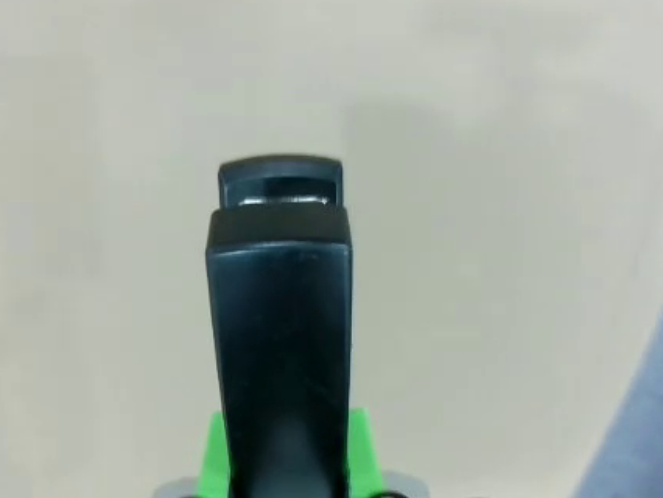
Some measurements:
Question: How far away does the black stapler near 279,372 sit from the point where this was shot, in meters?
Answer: It's roughly 0.104 m from the lens.

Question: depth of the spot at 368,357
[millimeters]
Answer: The depth is 312 mm.

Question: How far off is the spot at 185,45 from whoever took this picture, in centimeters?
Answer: I'd say 25.6 cm.

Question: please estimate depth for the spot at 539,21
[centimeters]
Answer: It's 25.3 cm away.

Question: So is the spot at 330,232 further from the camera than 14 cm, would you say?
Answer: no

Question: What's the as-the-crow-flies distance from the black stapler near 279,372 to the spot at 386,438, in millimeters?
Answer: My estimate is 247 mm.

